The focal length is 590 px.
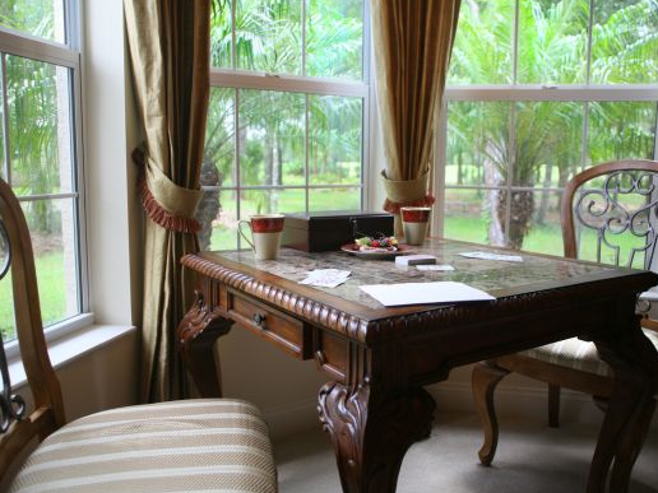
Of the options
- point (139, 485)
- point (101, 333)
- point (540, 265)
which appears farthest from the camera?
point (101, 333)

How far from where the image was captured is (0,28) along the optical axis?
5.32 feet

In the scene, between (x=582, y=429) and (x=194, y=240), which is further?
(x=582, y=429)

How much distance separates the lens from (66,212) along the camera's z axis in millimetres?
1965

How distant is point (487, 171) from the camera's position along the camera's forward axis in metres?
2.68

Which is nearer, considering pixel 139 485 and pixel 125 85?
pixel 139 485

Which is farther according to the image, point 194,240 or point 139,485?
point 194,240

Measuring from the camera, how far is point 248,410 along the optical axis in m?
1.37

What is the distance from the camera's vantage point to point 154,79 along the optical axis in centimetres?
189

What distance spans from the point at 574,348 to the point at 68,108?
1.84 meters

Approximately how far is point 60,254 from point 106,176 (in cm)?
30

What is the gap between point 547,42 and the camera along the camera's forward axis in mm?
2539

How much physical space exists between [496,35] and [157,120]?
1551 mm

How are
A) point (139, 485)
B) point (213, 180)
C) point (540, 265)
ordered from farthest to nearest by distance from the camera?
point (213, 180) > point (540, 265) > point (139, 485)

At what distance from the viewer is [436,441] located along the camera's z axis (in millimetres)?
2432

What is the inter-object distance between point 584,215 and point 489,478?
48.2 inches

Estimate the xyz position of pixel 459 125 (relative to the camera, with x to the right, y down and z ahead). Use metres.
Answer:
(0.60, -0.55, 2.67)

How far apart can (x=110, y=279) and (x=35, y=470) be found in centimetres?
100

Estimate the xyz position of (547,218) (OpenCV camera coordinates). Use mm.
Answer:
(997, -128, 2647)

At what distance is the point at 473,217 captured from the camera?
272 cm

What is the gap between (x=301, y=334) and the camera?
4.24 ft

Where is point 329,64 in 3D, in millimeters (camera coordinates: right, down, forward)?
(3, -784, 2522)

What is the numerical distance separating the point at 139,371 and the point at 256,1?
1.47 metres
